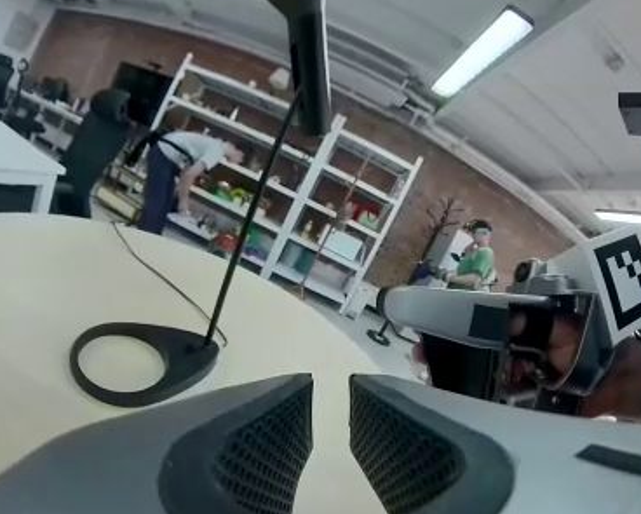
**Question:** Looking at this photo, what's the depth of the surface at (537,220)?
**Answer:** 131.1 in

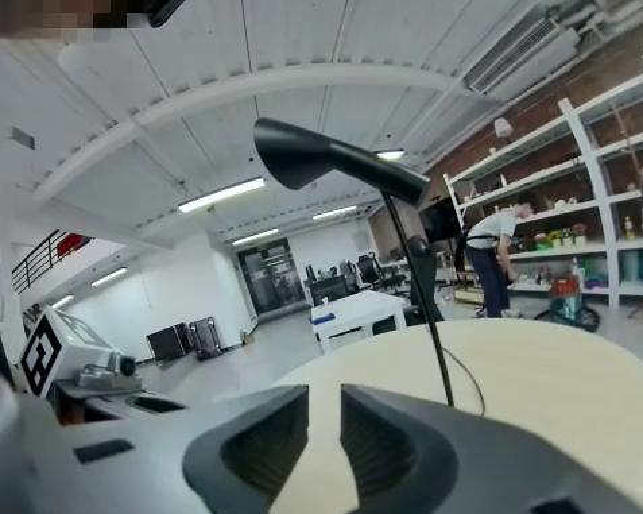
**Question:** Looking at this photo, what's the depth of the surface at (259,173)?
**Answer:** 120.6 in

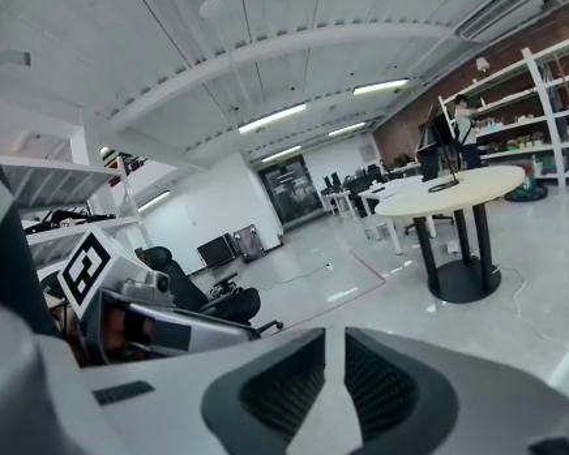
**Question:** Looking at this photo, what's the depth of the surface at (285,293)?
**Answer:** 95.0 in

